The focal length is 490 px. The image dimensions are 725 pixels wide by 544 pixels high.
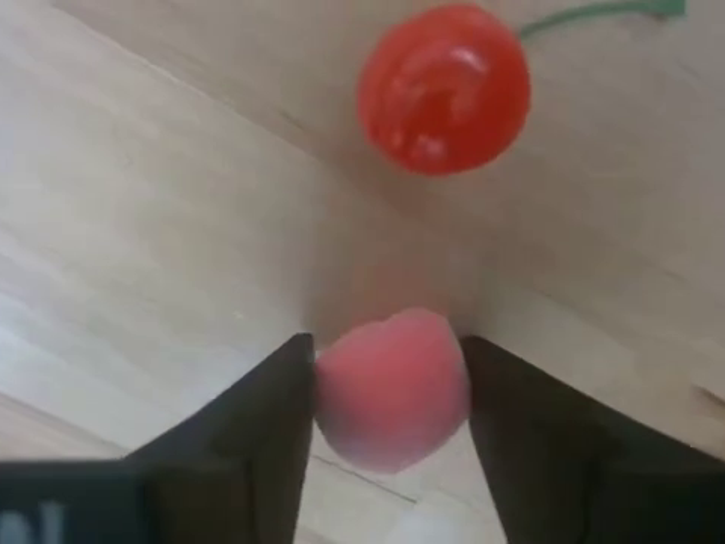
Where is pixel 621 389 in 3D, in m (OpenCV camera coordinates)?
(0.060, 0.027, 0.114)

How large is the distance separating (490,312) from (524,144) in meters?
0.036

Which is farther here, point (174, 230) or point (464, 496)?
point (464, 496)

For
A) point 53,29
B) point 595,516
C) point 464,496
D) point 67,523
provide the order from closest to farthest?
1. point 67,523
2. point 595,516
3. point 53,29
4. point 464,496

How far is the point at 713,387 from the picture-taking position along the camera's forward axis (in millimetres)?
112

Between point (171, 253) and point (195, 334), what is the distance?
0.021 metres

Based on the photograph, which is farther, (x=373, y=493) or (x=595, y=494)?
(x=373, y=493)

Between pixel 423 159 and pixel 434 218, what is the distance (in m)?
0.025

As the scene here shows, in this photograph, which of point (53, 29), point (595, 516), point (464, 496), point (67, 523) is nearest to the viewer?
point (67, 523)

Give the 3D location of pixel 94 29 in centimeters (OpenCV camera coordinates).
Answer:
(-4.8, -4.4, 8.6)

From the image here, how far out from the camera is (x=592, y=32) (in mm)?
83

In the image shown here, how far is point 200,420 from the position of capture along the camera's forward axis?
6.4 centimetres

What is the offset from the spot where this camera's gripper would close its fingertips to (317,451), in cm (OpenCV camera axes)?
(-2.0, 2.8, 1.8)

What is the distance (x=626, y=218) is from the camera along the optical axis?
9.6 centimetres

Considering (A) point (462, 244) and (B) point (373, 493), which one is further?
(B) point (373, 493)

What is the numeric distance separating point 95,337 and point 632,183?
121 millimetres

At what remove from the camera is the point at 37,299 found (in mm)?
111

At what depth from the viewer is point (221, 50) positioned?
8.7cm

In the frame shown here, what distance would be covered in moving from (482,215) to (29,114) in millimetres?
91

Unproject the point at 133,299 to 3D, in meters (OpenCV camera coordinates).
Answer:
(-0.052, 0.006, 0.110)

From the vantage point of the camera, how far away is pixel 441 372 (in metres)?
0.095

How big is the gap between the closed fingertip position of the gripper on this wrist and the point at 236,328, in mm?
38

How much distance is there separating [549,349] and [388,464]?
0.044 meters

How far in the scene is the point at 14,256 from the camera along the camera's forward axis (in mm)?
107

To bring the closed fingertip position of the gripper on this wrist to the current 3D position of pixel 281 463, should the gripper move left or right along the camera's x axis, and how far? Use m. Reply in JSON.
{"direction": "left", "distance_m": 0.021}

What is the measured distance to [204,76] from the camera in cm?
8.9

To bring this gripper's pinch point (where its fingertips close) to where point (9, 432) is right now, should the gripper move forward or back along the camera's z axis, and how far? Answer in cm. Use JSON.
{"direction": "forward", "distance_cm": 2.1}
